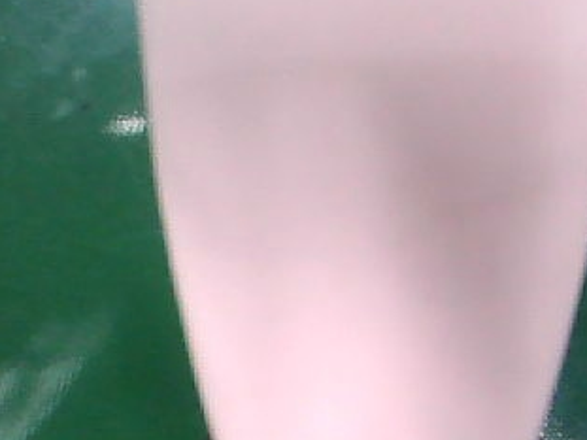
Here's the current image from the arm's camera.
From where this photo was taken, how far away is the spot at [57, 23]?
16.1 centimeters
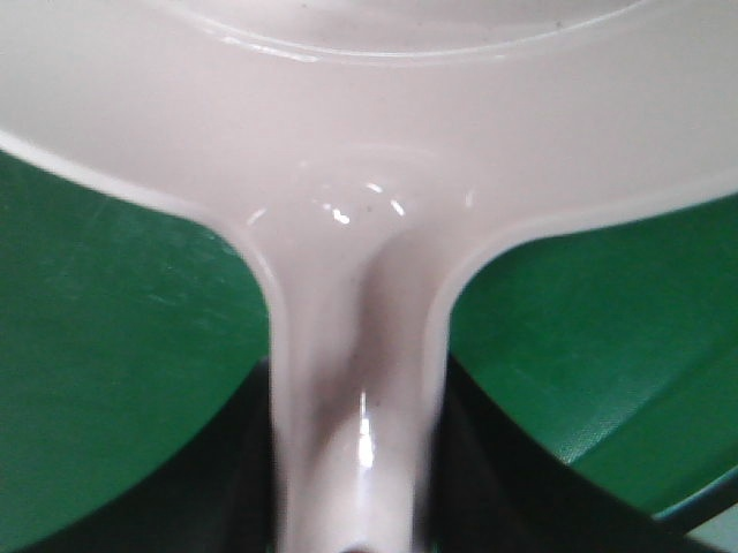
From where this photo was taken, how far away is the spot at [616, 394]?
18.5 centimeters
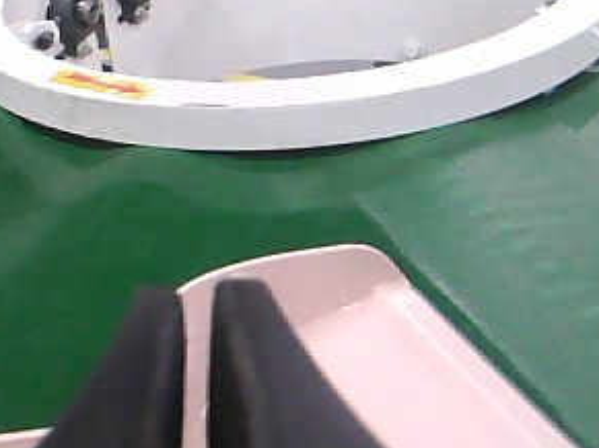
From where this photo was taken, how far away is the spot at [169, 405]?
9.4 centimeters
